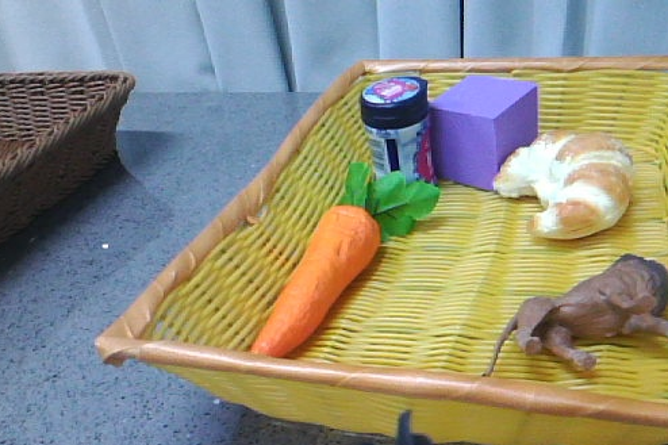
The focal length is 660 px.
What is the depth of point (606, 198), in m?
0.416
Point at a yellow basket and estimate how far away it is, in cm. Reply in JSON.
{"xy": [406, 341], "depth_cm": 36.6}
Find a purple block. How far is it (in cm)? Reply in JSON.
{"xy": [484, 118], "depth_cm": 46.0}
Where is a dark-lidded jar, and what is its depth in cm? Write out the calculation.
Position in the image: (394, 104)
Endpoints: (392, 78), (400, 170)
Apparent span = sqrt((400 - 392)^2 + (170 - 78)^2) = 92 px
True span: about 6.3 cm
Distance = focal length * true span / apparent span = 660 * 6.3 / 92 = 45.2 cm
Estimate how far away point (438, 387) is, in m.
0.248
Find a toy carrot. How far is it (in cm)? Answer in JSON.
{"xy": [376, 210], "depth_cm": 44.9}
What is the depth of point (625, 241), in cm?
42.9
